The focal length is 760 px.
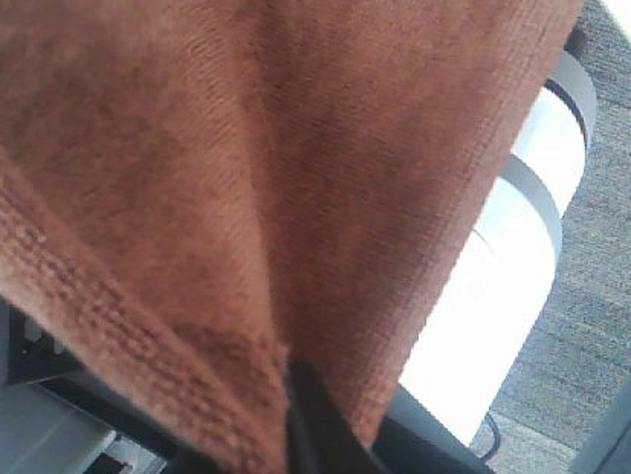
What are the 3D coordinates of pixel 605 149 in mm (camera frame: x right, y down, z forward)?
(353, -108, 963)

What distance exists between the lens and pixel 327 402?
0.103 m

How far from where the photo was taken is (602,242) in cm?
101.8

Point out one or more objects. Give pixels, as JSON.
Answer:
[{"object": "towel", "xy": [237, 86]}]

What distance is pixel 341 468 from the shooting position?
0.087 meters

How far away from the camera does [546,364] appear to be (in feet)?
3.692

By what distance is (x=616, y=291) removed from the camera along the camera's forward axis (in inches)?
40.96

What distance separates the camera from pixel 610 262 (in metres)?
1.026

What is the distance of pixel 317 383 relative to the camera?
111 mm

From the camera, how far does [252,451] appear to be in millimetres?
90
